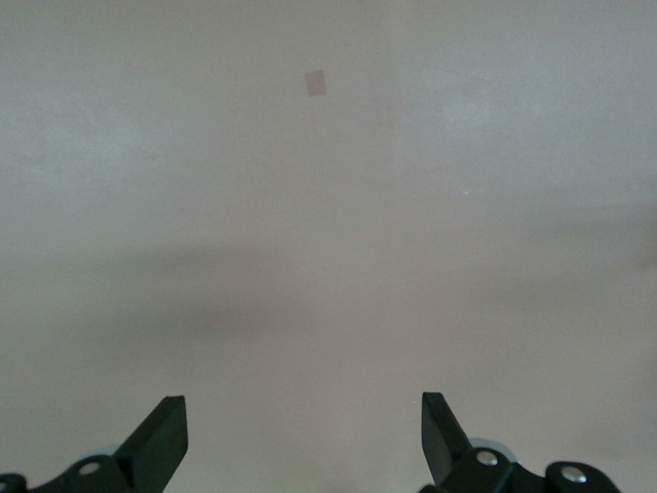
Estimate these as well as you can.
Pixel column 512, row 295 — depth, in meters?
0.565 m
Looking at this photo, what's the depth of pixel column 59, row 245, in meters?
0.551 m
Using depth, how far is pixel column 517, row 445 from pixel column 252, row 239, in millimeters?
515 mm
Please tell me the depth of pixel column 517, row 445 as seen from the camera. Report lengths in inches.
24.2 in
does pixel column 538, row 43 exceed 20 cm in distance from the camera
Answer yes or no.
yes
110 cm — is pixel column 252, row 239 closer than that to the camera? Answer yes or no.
yes
